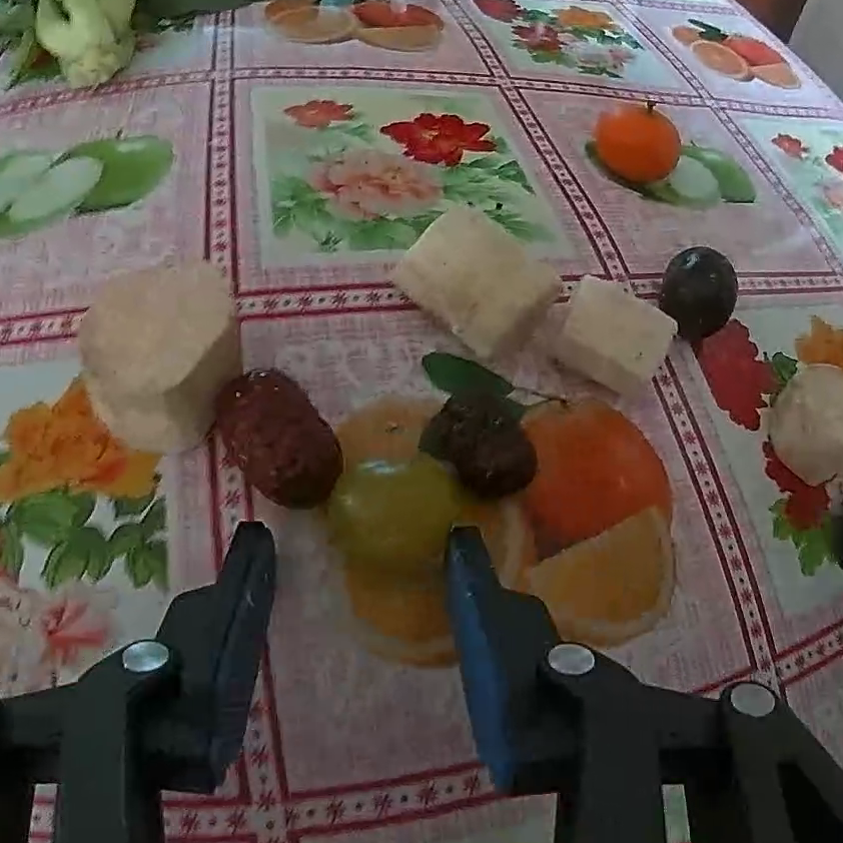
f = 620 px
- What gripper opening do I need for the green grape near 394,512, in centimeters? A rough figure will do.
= 3
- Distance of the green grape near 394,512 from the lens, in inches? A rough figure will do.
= 5
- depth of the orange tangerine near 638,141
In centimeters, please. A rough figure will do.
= 20
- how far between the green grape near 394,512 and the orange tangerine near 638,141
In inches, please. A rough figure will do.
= 7
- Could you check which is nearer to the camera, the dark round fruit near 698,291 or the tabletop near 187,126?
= dark round fruit
